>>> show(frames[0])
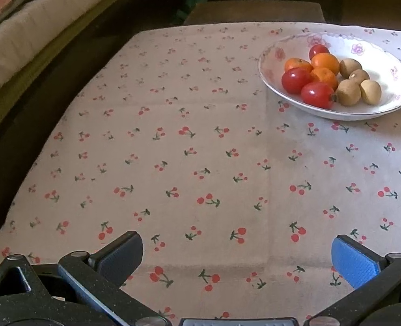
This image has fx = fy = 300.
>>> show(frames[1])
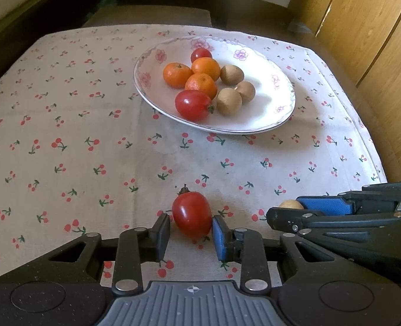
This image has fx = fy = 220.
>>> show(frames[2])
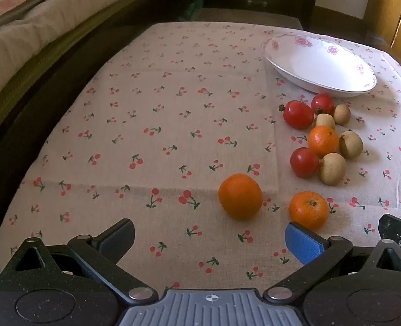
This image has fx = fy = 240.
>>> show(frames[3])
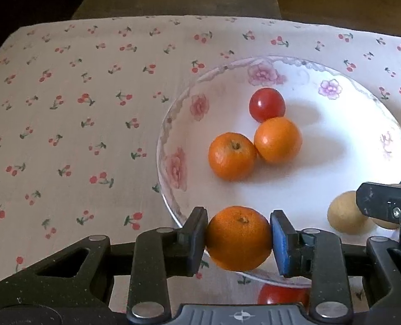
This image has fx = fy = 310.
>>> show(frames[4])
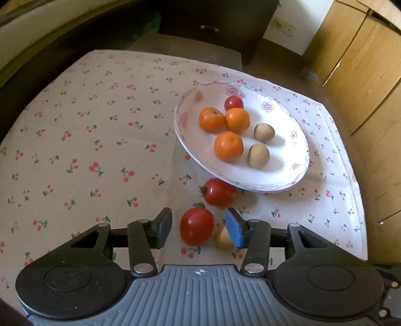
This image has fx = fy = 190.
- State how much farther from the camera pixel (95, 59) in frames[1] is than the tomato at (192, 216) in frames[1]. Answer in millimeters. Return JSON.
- {"answer_mm": 121}
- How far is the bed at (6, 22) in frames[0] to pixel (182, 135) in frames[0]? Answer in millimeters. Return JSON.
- {"answer_mm": 263}
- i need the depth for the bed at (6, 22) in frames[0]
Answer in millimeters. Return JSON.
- {"answer_mm": 270}
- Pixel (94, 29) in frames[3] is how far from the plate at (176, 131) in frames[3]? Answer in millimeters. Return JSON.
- {"answer_mm": 198}
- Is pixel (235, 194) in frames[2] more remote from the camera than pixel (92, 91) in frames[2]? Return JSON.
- {"answer": false}
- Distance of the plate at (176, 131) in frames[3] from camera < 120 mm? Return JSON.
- {"answer": false}
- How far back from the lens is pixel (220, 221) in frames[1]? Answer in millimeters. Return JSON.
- {"answer_mm": 133}
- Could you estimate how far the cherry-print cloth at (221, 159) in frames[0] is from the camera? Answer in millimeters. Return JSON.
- {"answer_mm": 276}
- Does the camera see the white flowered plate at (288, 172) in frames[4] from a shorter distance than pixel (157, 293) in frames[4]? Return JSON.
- {"answer": false}
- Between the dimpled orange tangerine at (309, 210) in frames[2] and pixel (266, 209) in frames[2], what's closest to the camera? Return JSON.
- {"answer": "dimpled orange tangerine at (309, 210) in frames[2]"}
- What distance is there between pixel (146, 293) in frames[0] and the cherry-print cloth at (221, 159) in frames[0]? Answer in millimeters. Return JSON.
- {"answer_mm": 138}
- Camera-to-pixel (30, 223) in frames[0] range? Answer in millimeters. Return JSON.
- {"answer_mm": 255}
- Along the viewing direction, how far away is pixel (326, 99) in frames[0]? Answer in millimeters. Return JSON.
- {"answer_mm": 269}
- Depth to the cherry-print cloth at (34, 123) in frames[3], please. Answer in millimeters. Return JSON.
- {"answer_mm": 253}
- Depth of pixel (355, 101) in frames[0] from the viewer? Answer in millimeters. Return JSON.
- {"answer_mm": 274}
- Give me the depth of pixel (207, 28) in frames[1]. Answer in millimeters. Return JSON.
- {"answer_mm": 351}
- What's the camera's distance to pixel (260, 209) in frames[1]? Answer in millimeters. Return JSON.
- {"answer_mm": 188}
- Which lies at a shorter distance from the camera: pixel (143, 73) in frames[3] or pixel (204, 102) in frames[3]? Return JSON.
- {"answer": "pixel (204, 102) in frames[3]"}
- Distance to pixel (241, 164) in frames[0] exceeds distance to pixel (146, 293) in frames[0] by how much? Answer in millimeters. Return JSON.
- {"answer_mm": 66}
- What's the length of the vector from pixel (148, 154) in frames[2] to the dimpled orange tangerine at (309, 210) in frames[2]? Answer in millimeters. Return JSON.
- {"answer_mm": 155}
